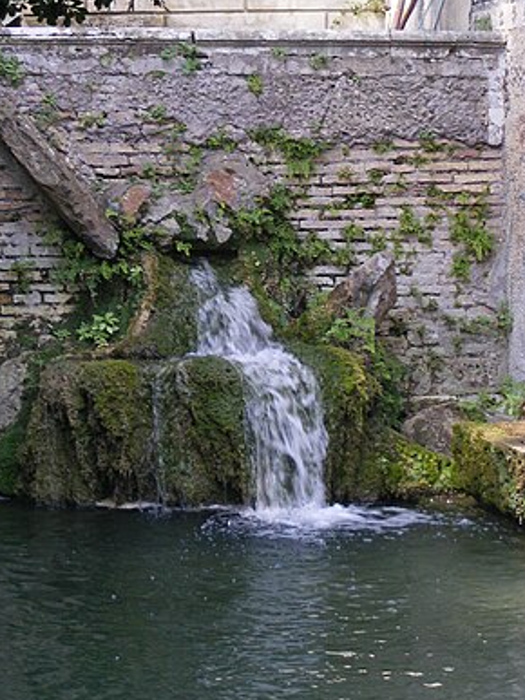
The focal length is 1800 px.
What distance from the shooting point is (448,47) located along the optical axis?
12329 mm

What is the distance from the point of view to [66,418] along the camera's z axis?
438 inches

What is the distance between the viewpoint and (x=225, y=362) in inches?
439

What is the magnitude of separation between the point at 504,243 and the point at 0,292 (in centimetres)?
346

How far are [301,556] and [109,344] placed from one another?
281cm

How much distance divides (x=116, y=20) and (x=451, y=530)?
775 centimetres

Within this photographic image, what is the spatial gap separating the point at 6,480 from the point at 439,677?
4.82m

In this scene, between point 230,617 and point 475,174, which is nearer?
point 230,617

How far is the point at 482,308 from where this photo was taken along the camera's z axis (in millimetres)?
12494

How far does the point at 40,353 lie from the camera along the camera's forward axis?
11977 mm

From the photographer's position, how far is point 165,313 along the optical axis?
11737mm

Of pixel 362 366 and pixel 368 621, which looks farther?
pixel 362 366

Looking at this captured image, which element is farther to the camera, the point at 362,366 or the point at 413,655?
the point at 362,366

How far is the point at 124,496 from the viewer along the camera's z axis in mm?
11184

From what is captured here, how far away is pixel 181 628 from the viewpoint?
26.5 ft

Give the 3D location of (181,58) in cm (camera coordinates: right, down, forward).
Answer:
(-54, -197, 1213)

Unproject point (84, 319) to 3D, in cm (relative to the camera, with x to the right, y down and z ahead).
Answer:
(-120, -21, 1215)

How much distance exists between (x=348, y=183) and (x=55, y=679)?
19.0 feet

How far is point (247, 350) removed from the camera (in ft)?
38.7

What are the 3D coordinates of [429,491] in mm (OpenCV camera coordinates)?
(1038, 875, 11193)

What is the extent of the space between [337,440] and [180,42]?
297 centimetres
